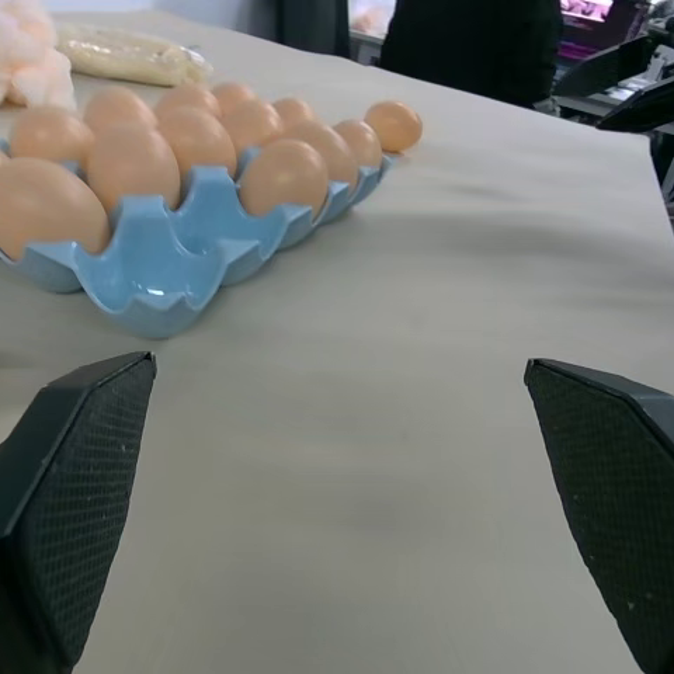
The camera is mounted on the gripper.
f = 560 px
the smooth tan egg @ <289, 174> physical width: 40 mm
